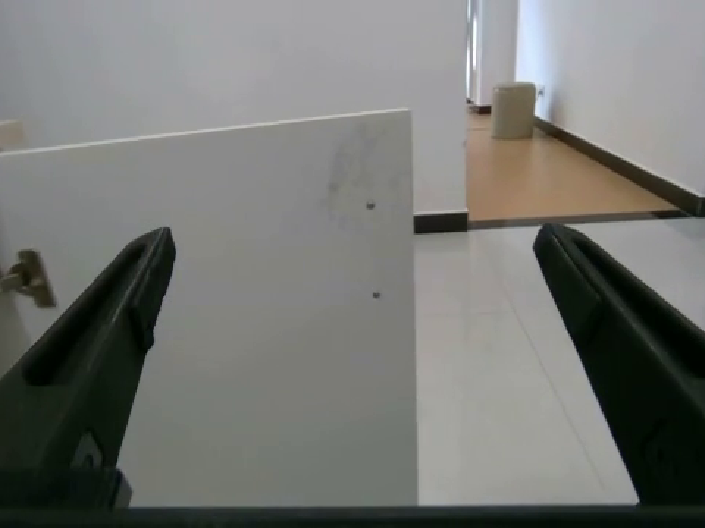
### Using depth, how far is the spot at pixel [319, 84] from the spot at pixel [181, 371]? Tell me briefly.
Close to 1484 mm.

### Which is closest to the camera between the spot at pixel [597, 178] and the spot at pixel [319, 84]? Tell me briefly.
the spot at pixel [319, 84]

### distance from camera to the spot at pixel [228, 404]? Tell me briefly.
Depth: 521 mm.

### Taking depth into account, what's the distance between the spot at pixel [372, 483] and the spot at pixel [597, 178]? Answer in a sentence.
It's about 2571 mm.

### what depth is the spot at pixel [181, 371] at
Tell me briefly.
501 mm.

### Estimate how far from the lens the spot at pixel [420, 99] is. Tell me briefly.
Maybe 1811 mm.

### What distance separates the spot at pixel [11, 131] from the camera? Answer in a sentence.
It's about 433 mm away.

